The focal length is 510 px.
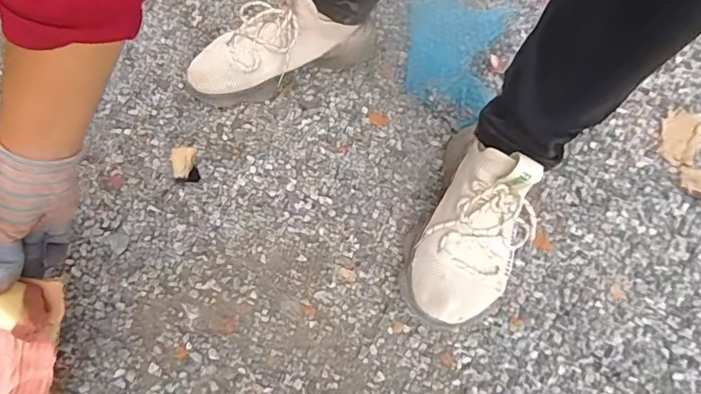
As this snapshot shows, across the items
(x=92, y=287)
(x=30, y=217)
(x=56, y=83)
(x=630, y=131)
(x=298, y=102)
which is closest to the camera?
(x=56, y=83)

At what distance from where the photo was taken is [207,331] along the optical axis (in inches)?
19.41

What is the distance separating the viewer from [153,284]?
505mm

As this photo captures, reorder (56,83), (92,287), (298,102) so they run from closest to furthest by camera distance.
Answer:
(56,83) < (92,287) < (298,102)

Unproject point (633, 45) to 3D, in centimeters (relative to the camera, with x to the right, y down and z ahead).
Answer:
(21.2, -11.7, 43.5)

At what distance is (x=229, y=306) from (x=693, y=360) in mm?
489

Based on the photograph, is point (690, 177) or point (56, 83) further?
point (690, 177)

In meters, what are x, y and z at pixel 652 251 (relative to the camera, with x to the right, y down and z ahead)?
(0.345, 0.064, 0.671)

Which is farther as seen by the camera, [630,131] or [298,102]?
[630,131]

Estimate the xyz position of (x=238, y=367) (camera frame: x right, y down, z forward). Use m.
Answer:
(-0.111, 0.165, 0.485)

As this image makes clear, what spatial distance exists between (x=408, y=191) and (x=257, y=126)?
20.6 cm

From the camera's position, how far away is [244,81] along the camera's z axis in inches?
24.70

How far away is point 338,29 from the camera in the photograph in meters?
0.65

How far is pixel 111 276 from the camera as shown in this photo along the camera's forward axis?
19.70 inches

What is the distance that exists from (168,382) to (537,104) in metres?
0.42

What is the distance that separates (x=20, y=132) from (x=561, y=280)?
569 mm

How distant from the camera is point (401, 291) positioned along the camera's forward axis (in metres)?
0.55

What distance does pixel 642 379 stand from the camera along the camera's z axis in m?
0.58

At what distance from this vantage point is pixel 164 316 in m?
0.49

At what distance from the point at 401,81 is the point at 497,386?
39.6 centimetres

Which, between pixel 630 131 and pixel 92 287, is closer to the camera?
pixel 92 287

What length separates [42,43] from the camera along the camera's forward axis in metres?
0.28

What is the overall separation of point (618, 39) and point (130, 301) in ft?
1.59
